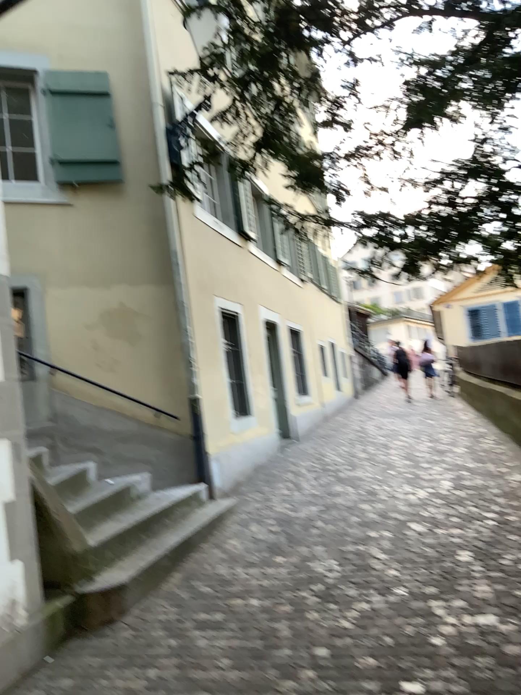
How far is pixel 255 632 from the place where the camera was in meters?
3.22

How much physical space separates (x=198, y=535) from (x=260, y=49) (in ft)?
12.2

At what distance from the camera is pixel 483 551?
3994mm

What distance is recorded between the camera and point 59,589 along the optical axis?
353cm

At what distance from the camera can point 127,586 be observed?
390 cm

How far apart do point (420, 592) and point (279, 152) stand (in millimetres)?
2919

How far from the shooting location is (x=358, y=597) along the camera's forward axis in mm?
3523

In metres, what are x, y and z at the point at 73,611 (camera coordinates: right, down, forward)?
(-1.13, 1.59, 3.48)

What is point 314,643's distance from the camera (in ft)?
9.95

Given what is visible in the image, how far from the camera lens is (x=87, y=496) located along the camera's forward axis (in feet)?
15.1

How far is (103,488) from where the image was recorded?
16.1 ft

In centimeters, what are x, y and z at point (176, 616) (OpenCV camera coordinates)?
(-52, 164, 352)

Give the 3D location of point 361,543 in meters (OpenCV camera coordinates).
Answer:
(0.77, 1.53, 4.49)

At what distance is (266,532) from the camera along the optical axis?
4996mm
